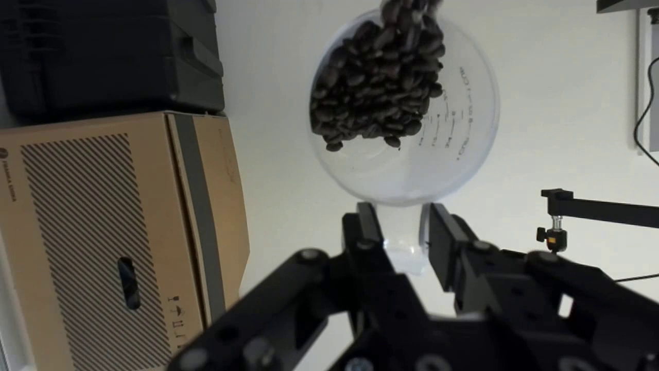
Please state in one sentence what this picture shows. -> The picture shows a black robotic gripper at a clear measuring cup as dark coffee beans fall into it, with a cardboard box and a black case to the left.
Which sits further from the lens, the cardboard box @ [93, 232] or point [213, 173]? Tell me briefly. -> Comparing point [213, 173] with the cardboard box @ [93, 232], the object at greater depth is point [213, 173].
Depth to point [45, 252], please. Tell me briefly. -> Seen from the camera, point [45, 252] lies at a depth of 59.8 cm.
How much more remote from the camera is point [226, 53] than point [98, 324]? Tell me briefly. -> Subtracting the depth of point [98, 324] from that of point [226, 53] gives 46.2 cm.
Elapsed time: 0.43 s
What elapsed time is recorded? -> The recorded elapsed time is 0.43 s.
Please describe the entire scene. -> A black gripper reaches up from the bottom of the image towards the handle of a transparent measuring cup, which is partly filled with dark coffee beans. A brown cardboard box with a striped pattern and a black case stand on the left. On the right, a black arm with a small clamp-like fitting and a dark cable are visible against a pale background.
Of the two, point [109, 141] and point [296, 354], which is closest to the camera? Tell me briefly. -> For point [109, 141] versus point [296, 354], closer to the camera is point [296, 354].
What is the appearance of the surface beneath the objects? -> The surface is plain and whitish.
